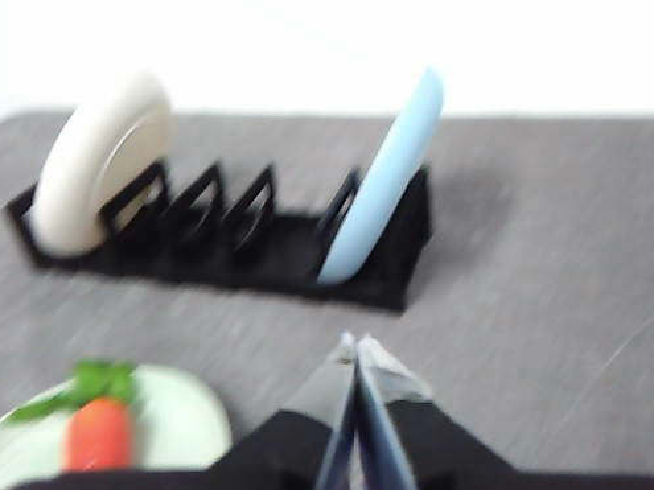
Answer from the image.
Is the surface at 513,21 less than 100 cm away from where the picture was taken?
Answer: Yes
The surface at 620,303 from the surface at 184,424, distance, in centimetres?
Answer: 34.9 cm
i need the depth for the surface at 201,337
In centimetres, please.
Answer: 51.7 cm
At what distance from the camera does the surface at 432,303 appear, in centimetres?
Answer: 50.4 cm
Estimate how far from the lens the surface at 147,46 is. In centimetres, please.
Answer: 90.9 cm
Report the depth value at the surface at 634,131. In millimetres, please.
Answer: 683 mm
